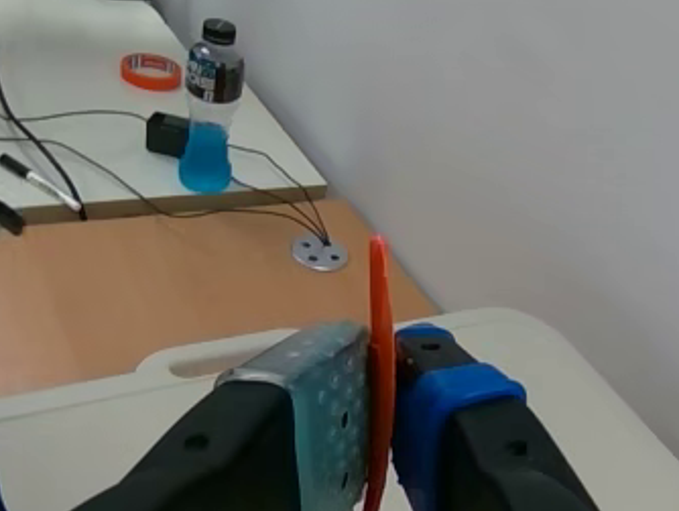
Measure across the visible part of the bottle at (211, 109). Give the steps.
Actual size ≈ 22.8 cm
Edge pixels: (206, 192), (218, 20)
Size in pixels = √((218 - 206)² + (192 - 20)²) = 172 px
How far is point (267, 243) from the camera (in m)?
1.039
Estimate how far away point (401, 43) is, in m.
0.993
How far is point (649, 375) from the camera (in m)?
0.772
